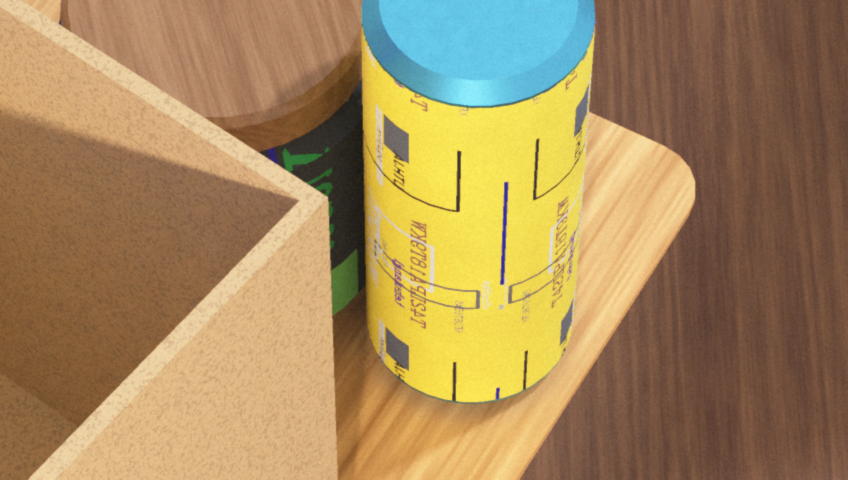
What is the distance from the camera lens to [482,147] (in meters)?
0.76

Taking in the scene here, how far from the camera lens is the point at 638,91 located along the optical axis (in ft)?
6.07

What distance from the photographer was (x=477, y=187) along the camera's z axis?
77.6cm

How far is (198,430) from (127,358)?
0.11 metres

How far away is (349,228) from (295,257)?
15.3cm

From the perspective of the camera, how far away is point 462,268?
0.80 meters

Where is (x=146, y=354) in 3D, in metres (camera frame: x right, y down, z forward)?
(-0.065, 0.027, 0.791)

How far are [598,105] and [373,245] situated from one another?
1029 mm

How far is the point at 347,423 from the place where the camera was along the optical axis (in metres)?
0.85

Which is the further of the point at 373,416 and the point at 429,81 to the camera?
the point at 373,416

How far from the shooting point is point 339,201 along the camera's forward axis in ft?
2.72

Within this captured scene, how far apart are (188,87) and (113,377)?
0.07 metres

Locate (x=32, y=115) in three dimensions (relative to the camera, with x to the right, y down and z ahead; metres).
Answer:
(-0.086, -0.027, 0.741)

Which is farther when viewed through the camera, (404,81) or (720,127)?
(720,127)

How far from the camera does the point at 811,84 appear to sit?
1852 millimetres

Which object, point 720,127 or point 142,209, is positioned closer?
point 142,209

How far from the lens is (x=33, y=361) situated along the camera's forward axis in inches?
33.07
